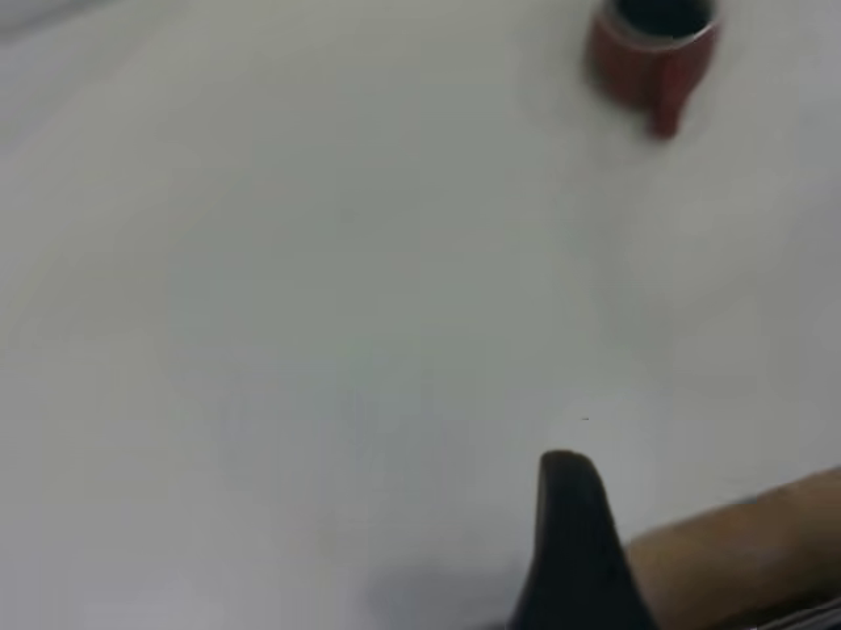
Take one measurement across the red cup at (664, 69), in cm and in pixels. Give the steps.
True span ~ 7.8 cm
Edges: (594, 69), (706, 69)
Span in pixels = 706 - 594 = 112 px
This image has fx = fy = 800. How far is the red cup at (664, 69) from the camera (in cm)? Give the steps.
Distance = focal length * true span / span in pixels = 800 * 7.8 / 112 = 55.7 cm
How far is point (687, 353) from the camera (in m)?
0.59
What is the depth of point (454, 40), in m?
0.67
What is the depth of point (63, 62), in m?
0.71
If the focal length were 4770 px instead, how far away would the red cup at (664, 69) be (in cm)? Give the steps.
Distance = focal length * true span / span in pixels = 4770 * 7.8 / 112 = 332.2 cm
